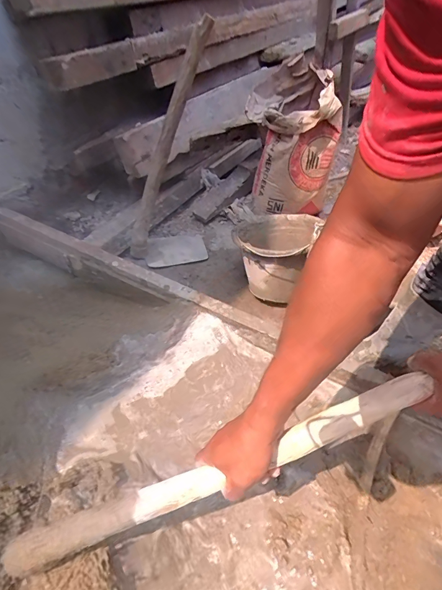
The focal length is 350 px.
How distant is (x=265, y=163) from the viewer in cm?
131.9

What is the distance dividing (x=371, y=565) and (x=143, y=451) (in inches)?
17.84

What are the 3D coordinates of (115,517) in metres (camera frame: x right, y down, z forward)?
(-0.137, 0.290, 0.452)

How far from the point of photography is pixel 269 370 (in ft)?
1.303

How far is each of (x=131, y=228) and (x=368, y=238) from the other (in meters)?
1.044

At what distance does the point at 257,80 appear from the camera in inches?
72.17

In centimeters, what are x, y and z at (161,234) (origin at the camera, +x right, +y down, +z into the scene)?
(-23.3, -23.5, 134.6)

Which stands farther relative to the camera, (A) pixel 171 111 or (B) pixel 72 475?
(A) pixel 171 111

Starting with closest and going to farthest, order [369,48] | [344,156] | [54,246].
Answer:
[54,246], [344,156], [369,48]

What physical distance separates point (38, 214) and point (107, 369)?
811 mm

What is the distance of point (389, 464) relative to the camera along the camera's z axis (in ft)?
2.240

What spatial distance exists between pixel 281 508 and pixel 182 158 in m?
1.245

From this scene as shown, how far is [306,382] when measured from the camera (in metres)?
0.377

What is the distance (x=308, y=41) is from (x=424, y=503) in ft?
7.995

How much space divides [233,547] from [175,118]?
3.399ft

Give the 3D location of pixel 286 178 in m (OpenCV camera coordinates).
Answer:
(0.243, -0.433, 1.288)

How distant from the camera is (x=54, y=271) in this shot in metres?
1.180

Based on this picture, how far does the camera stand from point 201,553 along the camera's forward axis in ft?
1.945

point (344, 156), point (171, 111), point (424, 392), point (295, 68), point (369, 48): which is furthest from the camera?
point (369, 48)

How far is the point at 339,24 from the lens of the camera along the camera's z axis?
1.563m

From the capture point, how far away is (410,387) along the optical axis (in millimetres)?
421

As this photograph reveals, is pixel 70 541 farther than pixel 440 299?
No

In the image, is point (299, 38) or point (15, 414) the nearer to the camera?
point (15, 414)
